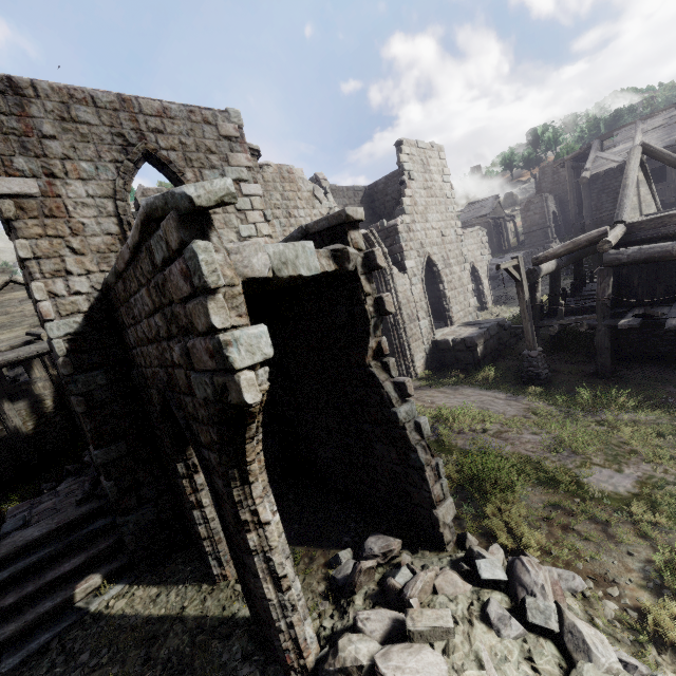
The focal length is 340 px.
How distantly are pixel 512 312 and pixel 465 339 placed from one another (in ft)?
29.7

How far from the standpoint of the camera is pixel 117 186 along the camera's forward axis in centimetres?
790

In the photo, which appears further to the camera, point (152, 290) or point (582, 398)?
point (582, 398)

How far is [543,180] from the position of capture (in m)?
44.4

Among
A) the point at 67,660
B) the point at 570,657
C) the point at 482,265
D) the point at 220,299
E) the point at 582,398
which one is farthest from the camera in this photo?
the point at 482,265

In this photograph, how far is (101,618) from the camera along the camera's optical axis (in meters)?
6.90

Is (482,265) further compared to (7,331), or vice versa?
(482,265)

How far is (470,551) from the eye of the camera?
596 centimetres

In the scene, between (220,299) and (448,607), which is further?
(448,607)

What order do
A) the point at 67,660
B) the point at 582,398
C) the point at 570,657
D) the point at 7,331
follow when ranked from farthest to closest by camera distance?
1. the point at 7,331
2. the point at 582,398
3. the point at 67,660
4. the point at 570,657

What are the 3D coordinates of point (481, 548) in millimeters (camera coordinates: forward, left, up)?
(5988, -2536, -3733)

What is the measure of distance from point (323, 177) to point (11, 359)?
1610cm

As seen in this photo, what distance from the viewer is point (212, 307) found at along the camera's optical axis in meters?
3.34

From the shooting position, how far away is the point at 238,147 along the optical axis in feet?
33.0

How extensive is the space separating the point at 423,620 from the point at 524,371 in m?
10.6

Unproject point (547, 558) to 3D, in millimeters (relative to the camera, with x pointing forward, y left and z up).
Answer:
(5852, -3630, -3813)

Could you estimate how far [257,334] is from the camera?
344 cm

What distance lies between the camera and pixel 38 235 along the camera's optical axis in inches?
276

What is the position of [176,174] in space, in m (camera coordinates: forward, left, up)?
(8.84, 4.21, 4.27)

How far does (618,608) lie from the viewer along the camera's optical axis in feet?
16.4

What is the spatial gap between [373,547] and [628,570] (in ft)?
13.7

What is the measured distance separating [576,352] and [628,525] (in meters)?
10.2

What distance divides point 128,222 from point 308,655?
360 inches
